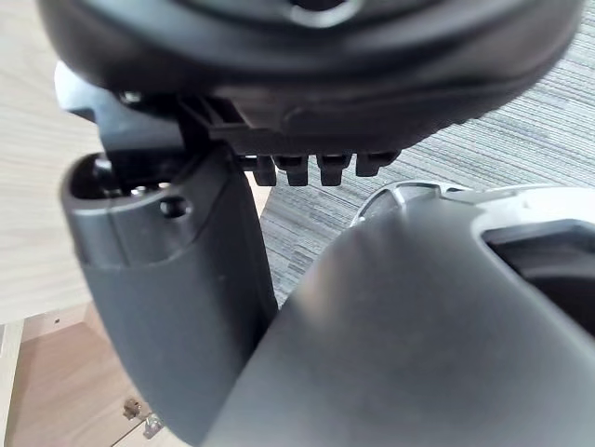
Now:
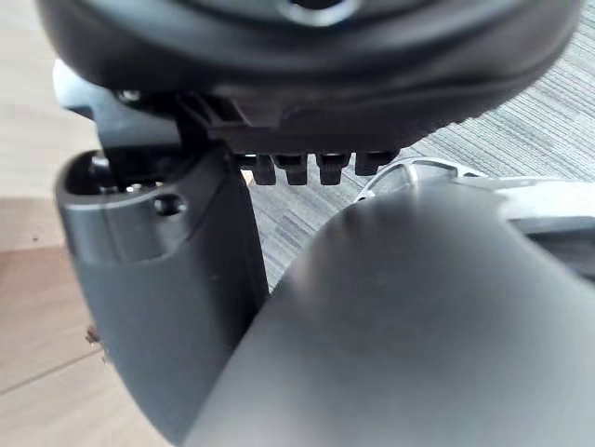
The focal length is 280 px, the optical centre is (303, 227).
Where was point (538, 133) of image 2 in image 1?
[533, 127]
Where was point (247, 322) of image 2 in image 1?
on the gripper
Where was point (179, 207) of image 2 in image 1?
moved
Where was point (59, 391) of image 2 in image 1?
out of view
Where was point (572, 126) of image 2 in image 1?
[564, 114]
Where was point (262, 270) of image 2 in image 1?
on the gripper
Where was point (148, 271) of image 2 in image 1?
moved
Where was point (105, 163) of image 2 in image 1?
on the gripper
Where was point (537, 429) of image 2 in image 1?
out of view
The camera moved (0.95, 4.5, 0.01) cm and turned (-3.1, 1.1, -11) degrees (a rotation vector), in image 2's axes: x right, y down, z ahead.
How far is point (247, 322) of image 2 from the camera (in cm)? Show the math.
In image 1: it moves with the camera, so can't triangulate
Depth: about 6.4 cm
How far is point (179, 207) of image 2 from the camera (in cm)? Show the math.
In image 1: it moved, so can't triangulate
Depth: about 5.0 cm
